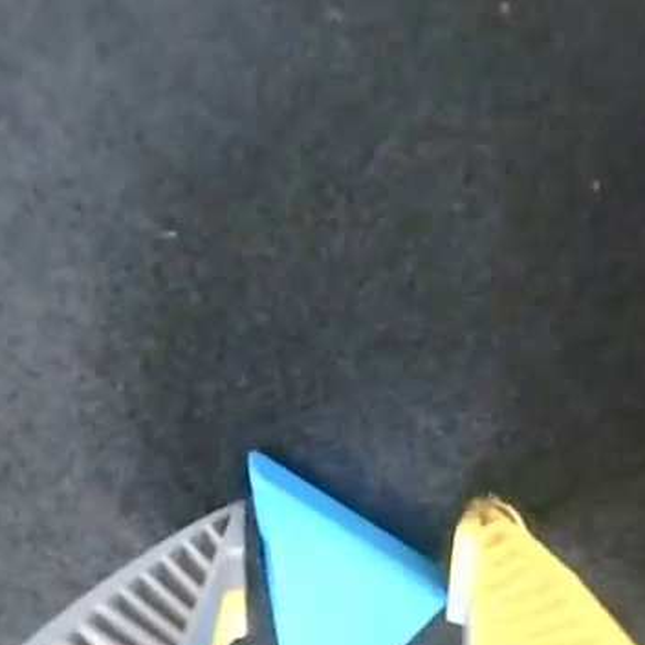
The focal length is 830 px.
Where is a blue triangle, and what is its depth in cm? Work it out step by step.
Position in the image: (354, 592)
Edges: (272, 600), (440, 571)
Size in the image = √((440 − 272)² + (600 − 571)²) = 170 px
Physical size ≈ 2.3 cm
Distance = focal length × physical size / size in the image = 830 × 2.3 / 170 = 11.2 cm
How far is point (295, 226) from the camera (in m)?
0.10
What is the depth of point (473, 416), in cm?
10.7
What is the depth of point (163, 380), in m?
0.10
